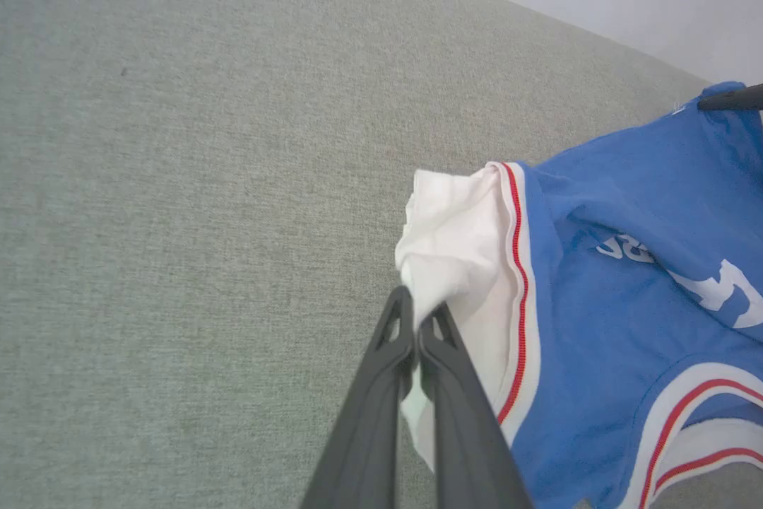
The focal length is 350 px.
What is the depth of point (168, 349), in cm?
13.0
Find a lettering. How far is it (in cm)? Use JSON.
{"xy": [727, 290], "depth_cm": 22.3}
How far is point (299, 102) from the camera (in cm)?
18.6
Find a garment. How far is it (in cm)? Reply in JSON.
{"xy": [649, 232], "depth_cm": 20.1}
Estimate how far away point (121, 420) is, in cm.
12.0
